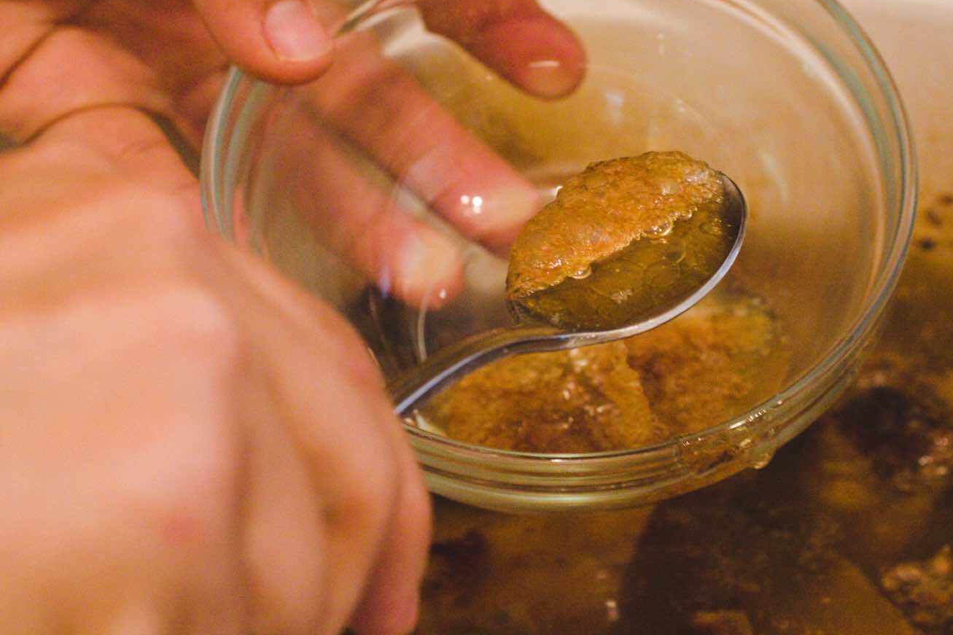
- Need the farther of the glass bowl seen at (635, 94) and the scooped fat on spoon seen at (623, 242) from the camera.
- The glass bowl.
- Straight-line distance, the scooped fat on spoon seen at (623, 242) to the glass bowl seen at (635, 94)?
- 6.0 centimetres.
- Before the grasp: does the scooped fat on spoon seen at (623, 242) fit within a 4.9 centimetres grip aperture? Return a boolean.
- True
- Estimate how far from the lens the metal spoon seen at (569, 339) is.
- 23.8 centimetres.
